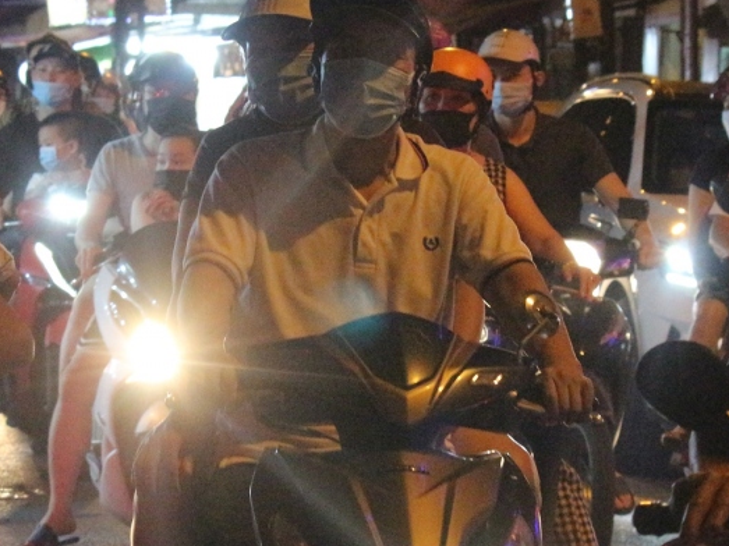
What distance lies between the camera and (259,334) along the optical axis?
13.6 ft

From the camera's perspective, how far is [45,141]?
10.5 m

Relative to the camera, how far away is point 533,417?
3.87 metres

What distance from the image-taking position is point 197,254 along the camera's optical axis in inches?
161

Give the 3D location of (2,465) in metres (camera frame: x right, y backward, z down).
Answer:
(-2.10, -11.35, 1.12)

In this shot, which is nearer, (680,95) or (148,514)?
(148,514)

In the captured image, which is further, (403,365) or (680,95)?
(680,95)

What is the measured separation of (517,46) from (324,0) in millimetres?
5272

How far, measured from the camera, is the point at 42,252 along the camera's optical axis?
9.51 m

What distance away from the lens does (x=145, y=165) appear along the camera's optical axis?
8.33 metres

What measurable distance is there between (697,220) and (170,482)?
5.61m

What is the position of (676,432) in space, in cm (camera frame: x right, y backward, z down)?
(136, -868, 70)

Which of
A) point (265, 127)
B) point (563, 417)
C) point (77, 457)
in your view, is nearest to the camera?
point (563, 417)

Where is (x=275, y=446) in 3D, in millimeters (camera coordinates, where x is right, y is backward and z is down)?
(-160, -3542, 312)

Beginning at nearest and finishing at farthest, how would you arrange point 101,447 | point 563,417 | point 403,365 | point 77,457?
point 403,365 → point 563,417 → point 101,447 → point 77,457

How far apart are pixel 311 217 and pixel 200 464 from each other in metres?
0.60

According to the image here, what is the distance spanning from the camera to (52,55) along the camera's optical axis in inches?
453

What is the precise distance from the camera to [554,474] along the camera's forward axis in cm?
667

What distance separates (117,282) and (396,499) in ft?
9.22

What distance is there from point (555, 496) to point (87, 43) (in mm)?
41282

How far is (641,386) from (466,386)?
0.28 meters

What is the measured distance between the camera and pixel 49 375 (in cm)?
1124

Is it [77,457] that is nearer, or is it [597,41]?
[77,457]
